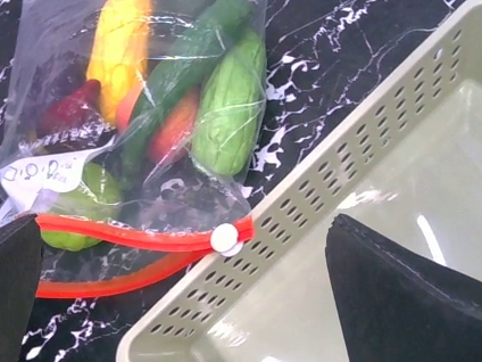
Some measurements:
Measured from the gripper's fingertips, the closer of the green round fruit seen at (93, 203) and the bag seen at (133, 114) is the green round fruit.
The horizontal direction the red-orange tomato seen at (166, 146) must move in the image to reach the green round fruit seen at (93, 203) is left.
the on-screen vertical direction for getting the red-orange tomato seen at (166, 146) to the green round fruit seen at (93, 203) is down
